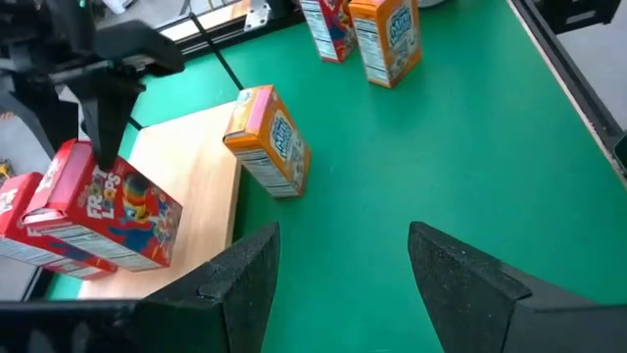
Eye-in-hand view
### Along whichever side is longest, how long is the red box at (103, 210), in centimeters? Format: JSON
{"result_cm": 12.9}

